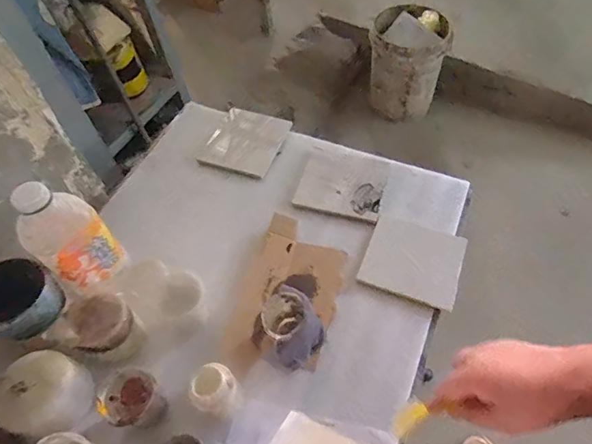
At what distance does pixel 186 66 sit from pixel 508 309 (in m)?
1.422

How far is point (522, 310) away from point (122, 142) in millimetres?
1363

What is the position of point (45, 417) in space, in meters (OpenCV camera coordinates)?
(-0.296, 0.232, 0.555)

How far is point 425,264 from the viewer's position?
69.0cm

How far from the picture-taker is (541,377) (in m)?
0.374

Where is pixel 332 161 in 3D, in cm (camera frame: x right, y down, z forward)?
(6.9, -11.1, 81.4)

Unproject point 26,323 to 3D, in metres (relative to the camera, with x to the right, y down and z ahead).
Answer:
(-0.346, 0.131, 0.604)

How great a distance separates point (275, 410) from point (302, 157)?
0.437 meters

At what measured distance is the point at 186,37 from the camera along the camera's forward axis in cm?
159.1

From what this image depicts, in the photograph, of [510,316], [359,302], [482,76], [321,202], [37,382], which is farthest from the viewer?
[482,76]

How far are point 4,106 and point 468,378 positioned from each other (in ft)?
2.212

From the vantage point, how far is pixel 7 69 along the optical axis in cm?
61.6

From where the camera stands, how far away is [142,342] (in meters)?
0.659

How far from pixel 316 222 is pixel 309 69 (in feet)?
3.655

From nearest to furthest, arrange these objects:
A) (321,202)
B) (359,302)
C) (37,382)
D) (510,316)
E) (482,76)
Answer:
(37,382)
(359,302)
(321,202)
(510,316)
(482,76)

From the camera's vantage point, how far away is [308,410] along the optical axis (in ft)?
2.002

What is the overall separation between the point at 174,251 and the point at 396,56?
1.133 meters

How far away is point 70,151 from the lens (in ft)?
2.466

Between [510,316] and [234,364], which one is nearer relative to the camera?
[234,364]

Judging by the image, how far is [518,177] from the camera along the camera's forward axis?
70.35 inches

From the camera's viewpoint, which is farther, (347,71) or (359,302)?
(347,71)

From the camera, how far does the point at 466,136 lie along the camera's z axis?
71.34 inches

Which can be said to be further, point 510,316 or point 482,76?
point 482,76
